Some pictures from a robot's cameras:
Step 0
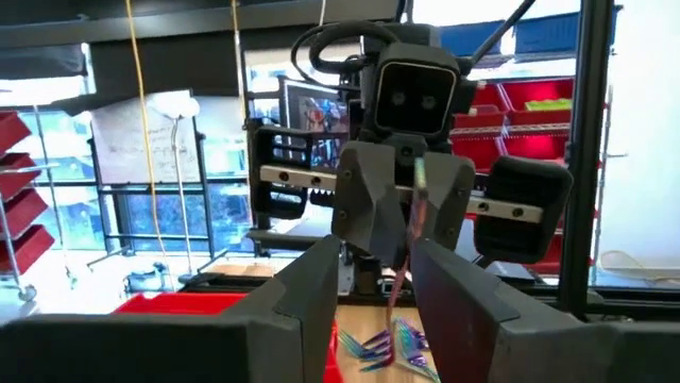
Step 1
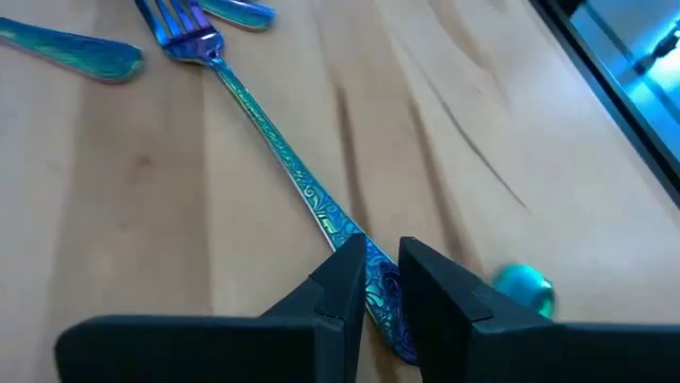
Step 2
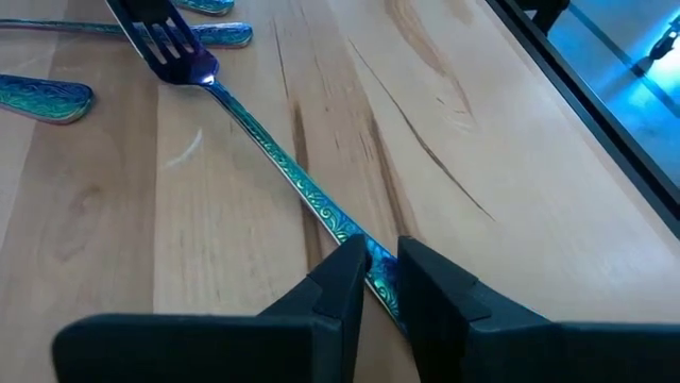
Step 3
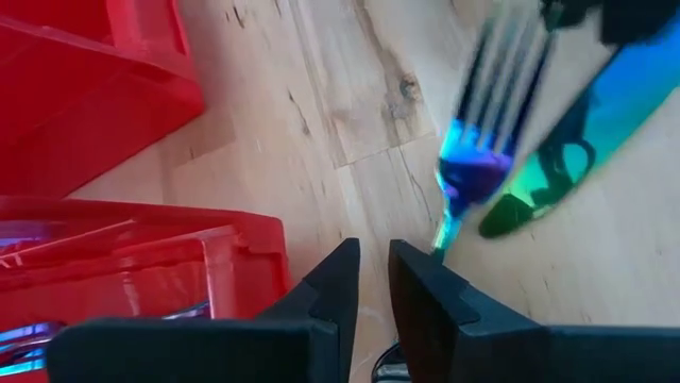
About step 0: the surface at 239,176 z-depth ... 11 ft
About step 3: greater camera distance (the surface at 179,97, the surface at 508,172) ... the surface at 179,97
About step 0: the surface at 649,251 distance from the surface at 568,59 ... 5 ft
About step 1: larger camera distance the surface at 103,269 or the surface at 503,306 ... the surface at 103,269
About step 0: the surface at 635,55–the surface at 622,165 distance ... 3 ft
